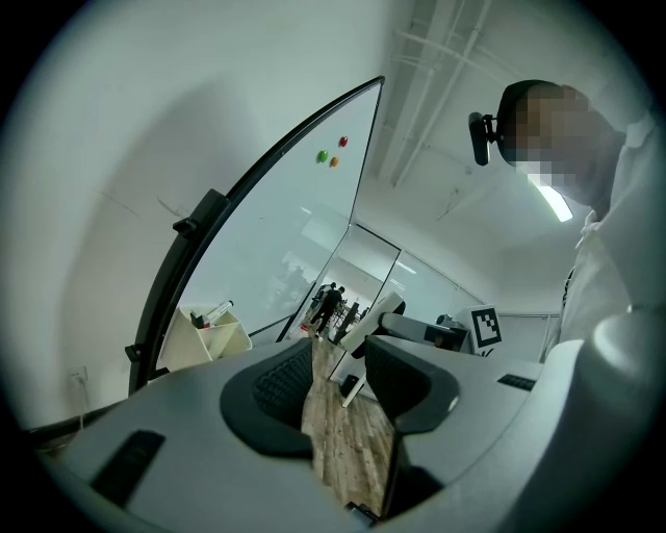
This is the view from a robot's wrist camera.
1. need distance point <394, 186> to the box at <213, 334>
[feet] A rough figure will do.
10 ft
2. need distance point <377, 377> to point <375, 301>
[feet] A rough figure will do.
7 ft
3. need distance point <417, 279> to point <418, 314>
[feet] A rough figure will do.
2 ft
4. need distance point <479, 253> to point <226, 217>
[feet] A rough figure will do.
11 ft
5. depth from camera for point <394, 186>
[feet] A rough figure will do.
8 ft
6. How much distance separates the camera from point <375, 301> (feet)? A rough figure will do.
7 ft
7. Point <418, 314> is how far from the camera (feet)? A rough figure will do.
7 ft
